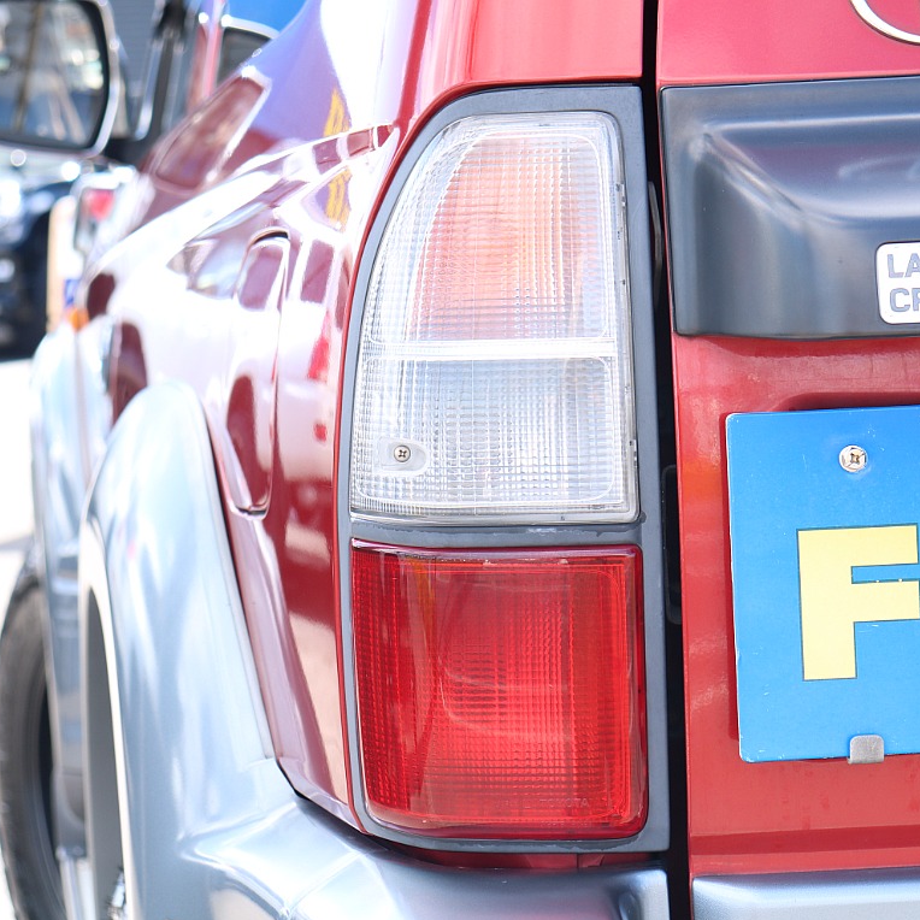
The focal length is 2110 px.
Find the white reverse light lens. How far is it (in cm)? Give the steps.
Location: (502, 330)
Endpoints: (476, 519), (531, 116)
Span in pixels = sqrt((531 - 476)^2 + (519 - 116)^2) = 407 px
True span ≈ 19.6 cm
Distance = focal length * true span / span in pixels = 2110 * 19.6 / 407 = 101.6 cm
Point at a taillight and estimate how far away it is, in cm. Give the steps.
Location: (503, 497)
Endpoints: (503, 849), (509, 96)
Span in pixels = sqrt((509 - 503)^2 + (849 - 96)^2) = 753 px
True span ≈ 36.6 cm
Distance = focal length * true span / span in pixels = 2110 * 36.6 / 753 = 102.6 cm
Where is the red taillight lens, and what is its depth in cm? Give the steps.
Location: (501, 690)
Endpoints: (355, 543), (636, 831)
Span in pixels = sqrt((636 - 355)^2 + (831 - 543)^2) = 402 px
True span ≈ 19.7 cm
Distance = focal length * true span / span in pixels = 2110 * 19.7 / 402 = 103.4 cm
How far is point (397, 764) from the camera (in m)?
1.046
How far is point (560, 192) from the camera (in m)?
1.020
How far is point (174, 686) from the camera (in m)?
1.185
